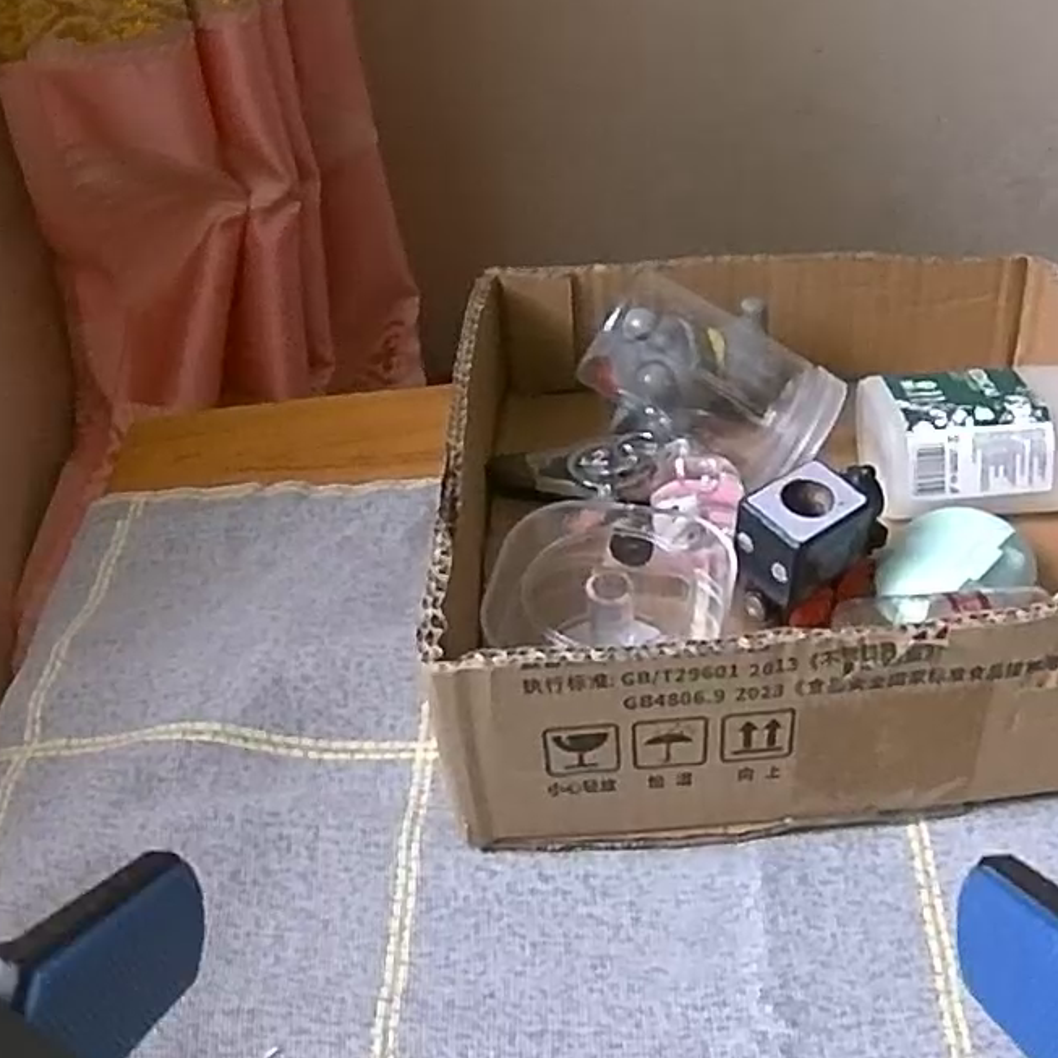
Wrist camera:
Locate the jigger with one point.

no jigger in this image

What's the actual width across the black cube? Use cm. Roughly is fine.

4

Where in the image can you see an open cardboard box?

(856, 726)

